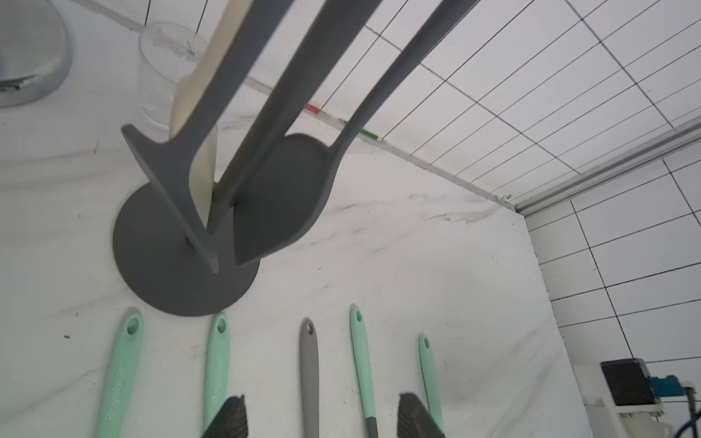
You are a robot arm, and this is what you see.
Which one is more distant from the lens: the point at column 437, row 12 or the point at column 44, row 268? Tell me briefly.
I'd go with the point at column 44, row 268.

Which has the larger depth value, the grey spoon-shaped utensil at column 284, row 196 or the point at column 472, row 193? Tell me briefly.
The point at column 472, row 193, it's more distant.

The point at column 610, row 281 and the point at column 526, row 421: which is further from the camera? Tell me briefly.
The point at column 610, row 281 lies farther out.

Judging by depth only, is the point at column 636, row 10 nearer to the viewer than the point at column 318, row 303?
no

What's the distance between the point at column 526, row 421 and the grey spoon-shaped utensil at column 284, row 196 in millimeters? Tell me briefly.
544 mm or so.

